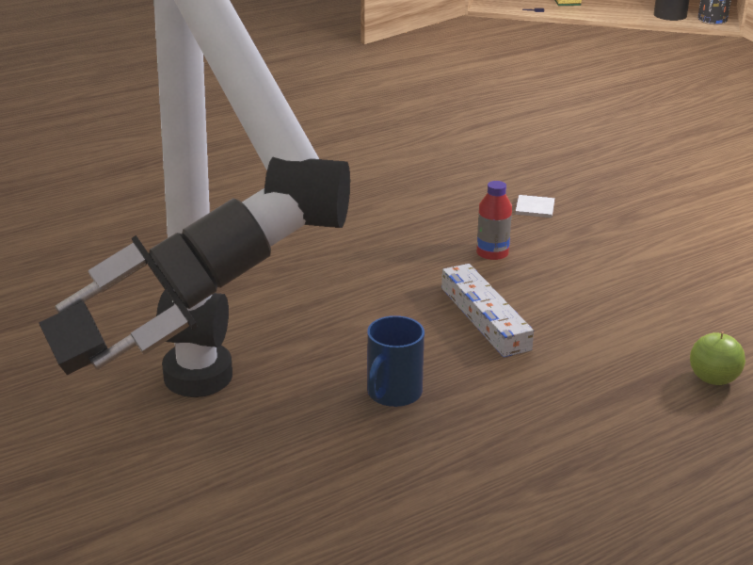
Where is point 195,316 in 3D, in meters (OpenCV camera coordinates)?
(-0.238, 0.045, 1.506)

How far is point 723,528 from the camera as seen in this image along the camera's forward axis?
1.344 metres

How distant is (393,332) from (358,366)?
0.290 ft

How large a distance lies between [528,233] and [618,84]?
29.70 inches

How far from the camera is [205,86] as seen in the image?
254.0 cm

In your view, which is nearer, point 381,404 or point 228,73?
point 228,73

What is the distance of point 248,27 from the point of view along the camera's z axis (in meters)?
2.883

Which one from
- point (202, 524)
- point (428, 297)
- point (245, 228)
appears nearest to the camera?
point (245, 228)

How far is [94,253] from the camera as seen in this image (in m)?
1.893

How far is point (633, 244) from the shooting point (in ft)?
6.339

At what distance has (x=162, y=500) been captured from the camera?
1380 mm

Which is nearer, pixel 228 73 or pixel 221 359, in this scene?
pixel 228 73

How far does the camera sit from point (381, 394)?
1.523 meters

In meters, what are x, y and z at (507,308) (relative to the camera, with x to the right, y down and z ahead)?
(0.193, 0.038, 1.689)

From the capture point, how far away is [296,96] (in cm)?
249.1

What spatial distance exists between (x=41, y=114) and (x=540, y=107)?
1.051m

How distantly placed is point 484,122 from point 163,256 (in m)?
1.311
